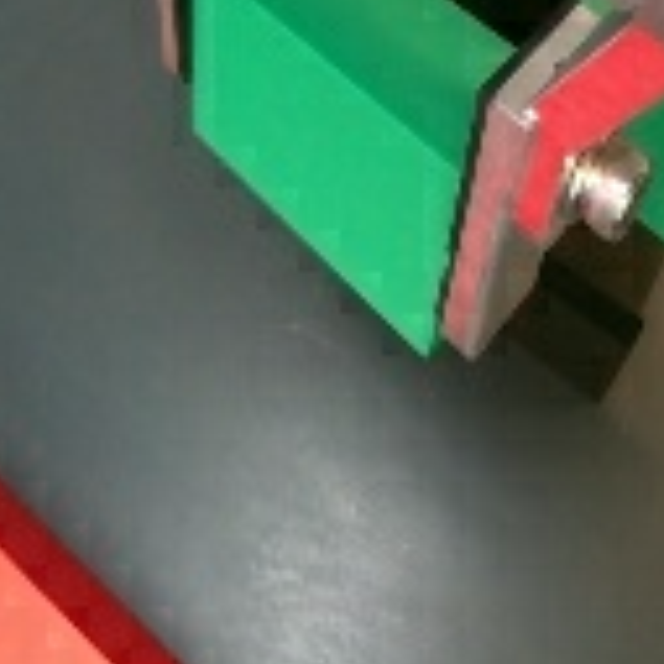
| measured depth of the spot at pixel <107, 614> | 0.234 meters |
| distance from the spot at pixel <389, 352> to the spot at pixel <149, 138> | 0.105 meters |
| depth reading for the spot at pixel <389, 352> | 0.263 meters |
| less depth (the spot at pixel <81, 284> vs the spot at pixel <462, 60>) | The spot at pixel <462, 60> |
| range to the spot at pixel <603, 206> | 0.111 meters |
| estimated 3D distance, the spot at pixel <81, 284> to the spot at pixel <603, 206> | 0.212 meters |
| the spot at pixel <107, 614> distance from the spot at pixel <462, 60> | 0.159 meters |
| depth at the spot at pixel <149, 138> | 0.291 meters |
